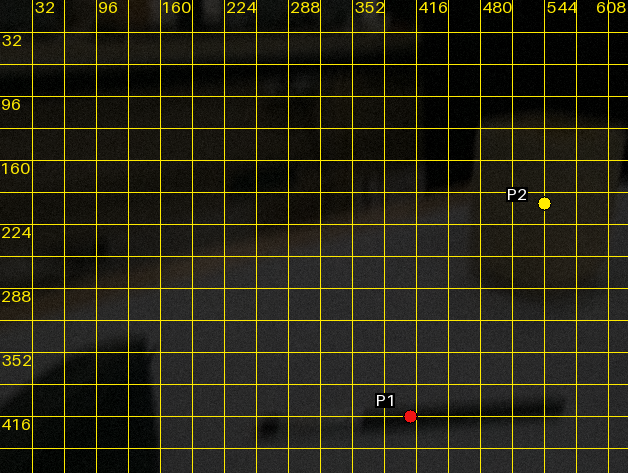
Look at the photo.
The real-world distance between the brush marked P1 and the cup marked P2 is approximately 17.6 cm.
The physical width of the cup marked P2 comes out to 9.8 cm.
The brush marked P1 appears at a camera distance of 29.1 cm.
